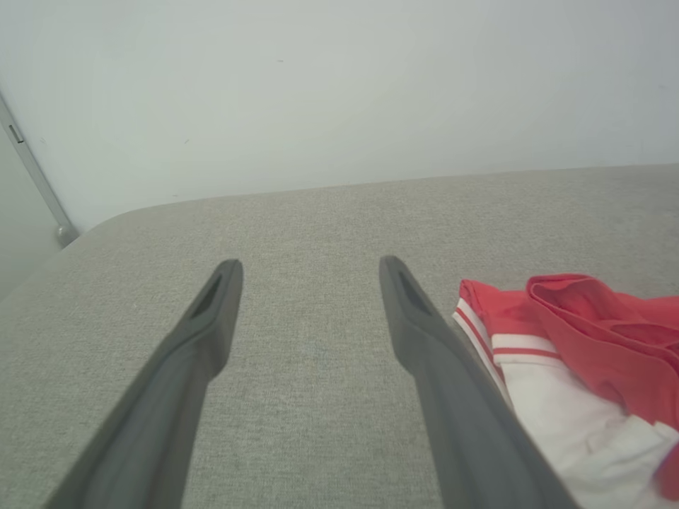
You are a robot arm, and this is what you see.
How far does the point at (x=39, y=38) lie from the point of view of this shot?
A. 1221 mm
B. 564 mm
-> B. 564 mm
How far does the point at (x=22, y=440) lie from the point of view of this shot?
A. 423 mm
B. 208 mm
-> B. 208 mm
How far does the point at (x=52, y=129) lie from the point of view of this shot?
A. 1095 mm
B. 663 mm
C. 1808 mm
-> B. 663 mm
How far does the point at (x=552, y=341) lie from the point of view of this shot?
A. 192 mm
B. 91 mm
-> A. 192 mm
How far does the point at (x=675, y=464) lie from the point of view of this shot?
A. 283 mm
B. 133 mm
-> B. 133 mm
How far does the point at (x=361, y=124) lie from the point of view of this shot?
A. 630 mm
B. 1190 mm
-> A. 630 mm
